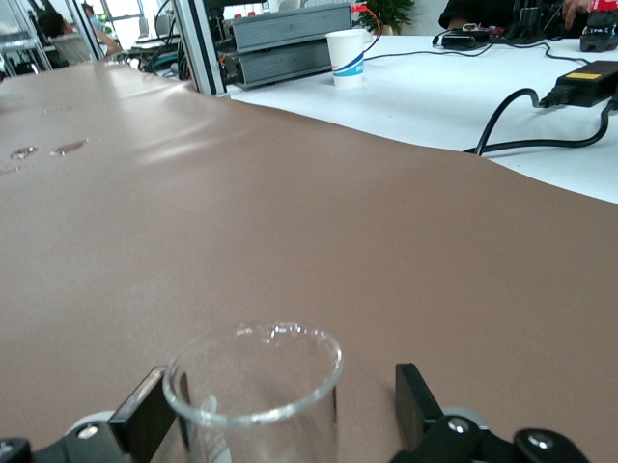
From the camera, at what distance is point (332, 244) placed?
0.25m

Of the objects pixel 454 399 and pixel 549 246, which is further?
pixel 549 246

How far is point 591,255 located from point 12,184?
1.794 feet

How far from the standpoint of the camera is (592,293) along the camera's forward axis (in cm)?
18.6

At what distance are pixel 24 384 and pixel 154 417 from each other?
0.336 ft

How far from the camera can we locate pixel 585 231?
0.23 m

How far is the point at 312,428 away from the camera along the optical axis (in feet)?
0.47

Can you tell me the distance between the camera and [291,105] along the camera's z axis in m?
0.60

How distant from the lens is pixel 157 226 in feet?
0.98

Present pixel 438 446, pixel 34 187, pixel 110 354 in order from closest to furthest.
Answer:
pixel 438 446 < pixel 110 354 < pixel 34 187

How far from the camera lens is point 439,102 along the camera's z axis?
513 mm

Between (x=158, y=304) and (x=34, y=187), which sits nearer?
(x=158, y=304)

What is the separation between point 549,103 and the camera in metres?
0.44

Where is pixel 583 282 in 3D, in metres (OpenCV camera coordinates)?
(0.142, 0.026, 0.193)

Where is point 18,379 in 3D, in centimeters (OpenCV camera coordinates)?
(-14.6, 7.3, 18.5)

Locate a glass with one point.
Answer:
(253,403)

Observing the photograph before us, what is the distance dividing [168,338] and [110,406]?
0.04 metres

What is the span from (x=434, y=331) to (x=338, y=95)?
1.681 feet
